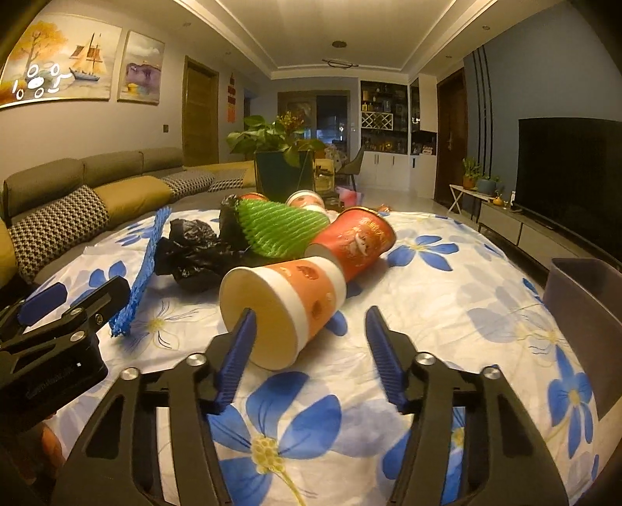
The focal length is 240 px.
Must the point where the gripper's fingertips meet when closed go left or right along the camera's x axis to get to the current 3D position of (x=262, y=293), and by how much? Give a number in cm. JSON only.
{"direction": "left", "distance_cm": 2.9}

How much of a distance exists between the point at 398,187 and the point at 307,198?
4.898m

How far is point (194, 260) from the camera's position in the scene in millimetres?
226

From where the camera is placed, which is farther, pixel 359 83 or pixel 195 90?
pixel 359 83

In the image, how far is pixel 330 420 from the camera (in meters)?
0.116

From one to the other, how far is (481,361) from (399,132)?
525.7 cm

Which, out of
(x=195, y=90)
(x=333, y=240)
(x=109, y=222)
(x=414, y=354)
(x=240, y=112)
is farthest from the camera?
(x=240, y=112)

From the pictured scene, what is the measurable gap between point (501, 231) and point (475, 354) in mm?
2150

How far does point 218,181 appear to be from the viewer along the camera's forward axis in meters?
2.107

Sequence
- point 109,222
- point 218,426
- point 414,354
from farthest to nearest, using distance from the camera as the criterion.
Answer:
point 109,222, point 218,426, point 414,354

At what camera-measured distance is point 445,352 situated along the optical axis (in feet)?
0.470

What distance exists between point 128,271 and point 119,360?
0.156 m

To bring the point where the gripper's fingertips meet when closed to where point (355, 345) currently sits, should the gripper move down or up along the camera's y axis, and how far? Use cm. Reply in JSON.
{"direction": "down", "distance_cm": 3.2}

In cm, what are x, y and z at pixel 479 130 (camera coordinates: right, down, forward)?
(222.3, -164.6, 227.1)

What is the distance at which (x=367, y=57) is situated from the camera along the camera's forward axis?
10.551 feet

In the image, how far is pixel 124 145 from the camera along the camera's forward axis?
4.940ft

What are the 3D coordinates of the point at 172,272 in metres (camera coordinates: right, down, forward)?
(-0.146, 0.018, 0.224)

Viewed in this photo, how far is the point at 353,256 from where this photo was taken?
22.5 cm

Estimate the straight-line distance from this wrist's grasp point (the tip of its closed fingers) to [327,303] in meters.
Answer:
0.038

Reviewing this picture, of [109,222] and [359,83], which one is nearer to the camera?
[109,222]

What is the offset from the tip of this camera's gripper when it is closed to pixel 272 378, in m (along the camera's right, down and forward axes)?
(-0.027, 0.046, 0.016)

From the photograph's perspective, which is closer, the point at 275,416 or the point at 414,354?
the point at 414,354

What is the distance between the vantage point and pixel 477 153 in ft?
7.890

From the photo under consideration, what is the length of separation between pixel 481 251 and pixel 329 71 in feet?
17.265

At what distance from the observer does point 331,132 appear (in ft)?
15.150

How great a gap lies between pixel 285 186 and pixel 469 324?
0.604 m

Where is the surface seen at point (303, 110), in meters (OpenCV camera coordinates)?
(-0.161, -3.099, 4.493)
